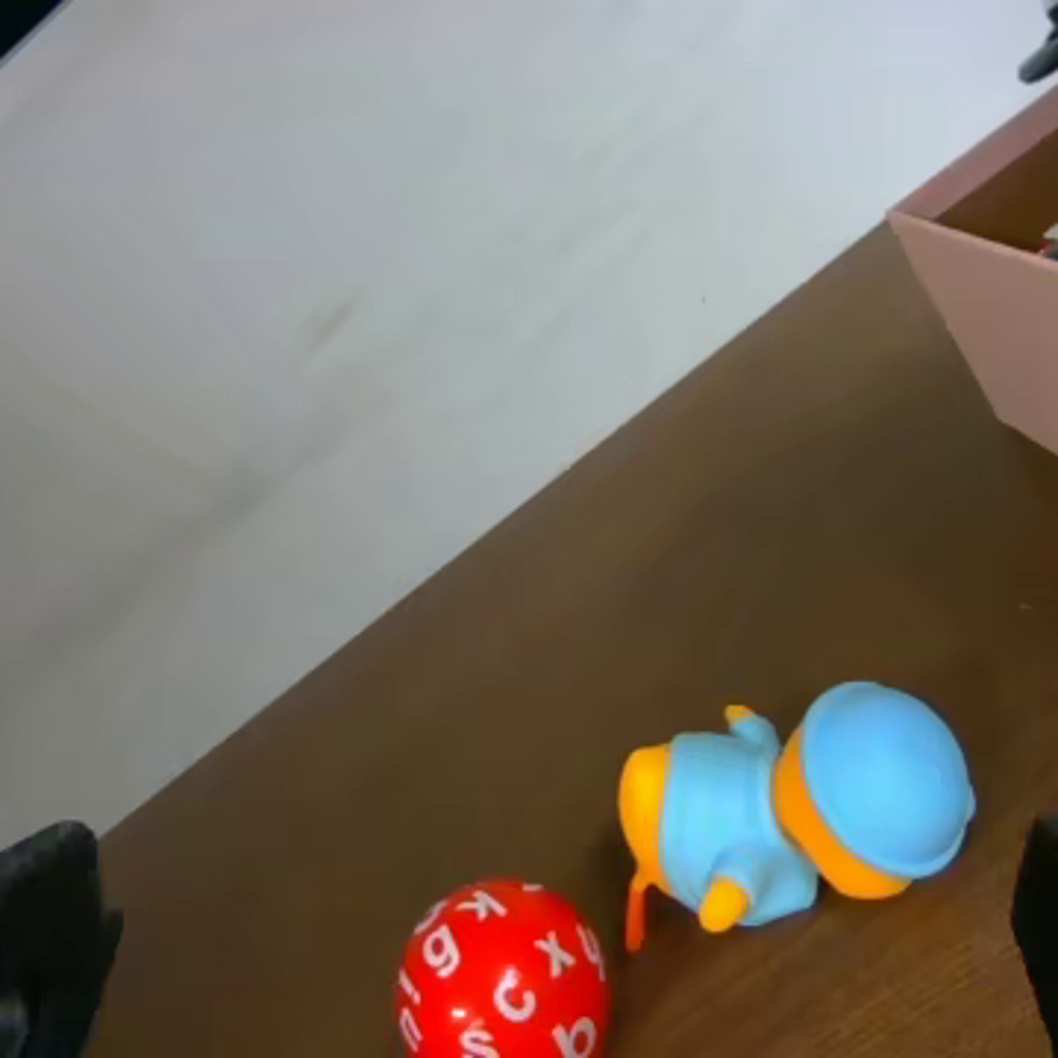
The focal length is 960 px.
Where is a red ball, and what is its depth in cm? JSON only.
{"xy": [501, 994], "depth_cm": 26.1}
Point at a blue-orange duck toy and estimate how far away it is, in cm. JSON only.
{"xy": [756, 812], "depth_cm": 27.7}
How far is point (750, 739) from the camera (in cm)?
30.2
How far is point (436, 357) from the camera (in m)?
0.596
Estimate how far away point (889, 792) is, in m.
0.248
